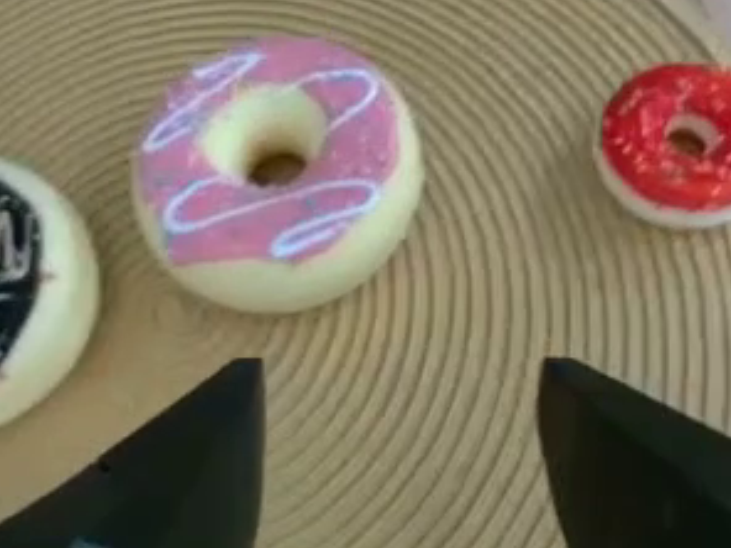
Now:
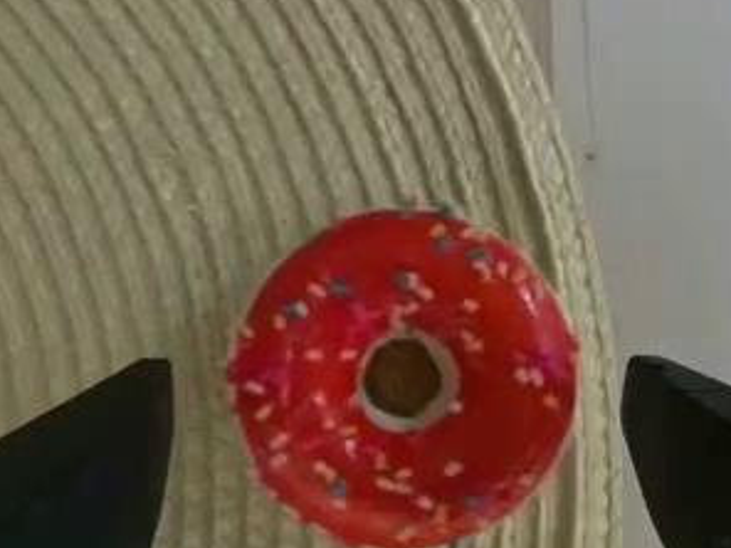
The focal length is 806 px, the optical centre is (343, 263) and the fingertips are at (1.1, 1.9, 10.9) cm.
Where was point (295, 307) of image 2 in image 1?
[629, 104]
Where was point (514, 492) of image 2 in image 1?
out of view
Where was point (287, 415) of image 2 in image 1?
[641, 146]
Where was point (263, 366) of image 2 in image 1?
[620, 130]
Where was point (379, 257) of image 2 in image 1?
[664, 76]
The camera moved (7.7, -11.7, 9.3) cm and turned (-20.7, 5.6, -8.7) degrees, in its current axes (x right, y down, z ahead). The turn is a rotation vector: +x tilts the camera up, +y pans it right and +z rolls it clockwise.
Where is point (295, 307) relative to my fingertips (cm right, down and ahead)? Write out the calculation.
Match in image 1: (629, 104)
Lens distortion: small
With the camera's turn undone = (629, 104) rotated by (20.7, -5.6, 8.7) degrees = (622, -177)
Disparity in y = -177 − 307 = -484 px
Pixels from centre = -177 − 263 = -440 px
Depth = (focal length × move down − pixels from centre × move ahead) / disparity = (806 × (-11.7) − (-440) × 9.3) / (-484) = (-9430.2 − (-4092)) / (-484) = -5338.2 / (-484) = 11.0 cm
Right of the camera = (x − centre x) × depth / focal length = (295 − 343) × 11.0 / 806 = -0.7 cm
Down from the camera = (y − centre y) × depth / focal length = (307 − 263) × 11.0 / 806 = 0.6 cm
From the fingertips = (right, down, depth) − fingertips = (-0.7, 0.6, 11.0) − (1.1, 1.9, 10.9) = (-1.8, -1.3, 0.1) cm
Between the fingers? maybe
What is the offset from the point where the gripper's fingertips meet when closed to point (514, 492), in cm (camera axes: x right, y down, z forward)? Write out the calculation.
Match in image 1: out of view, so can't triangulate
Estimated depth ≈ 10.8 cm
Right of the camera = (x − centre x) × depth / focal length = (514 − 343) × 10.8 / 806 = 2.3 cm
Down from the camera = (y − centre y) × depth / focal length = (492 − 263) × 10.8 / 806 = 3.1 cm
From the fingertips = (right, down, depth) − fingertips = (2.3, 3.1, 10.8) − (1.1, 1.9, 10.9) = (1.2, 1.2, -0.1) cm
Between the fingers? maybe
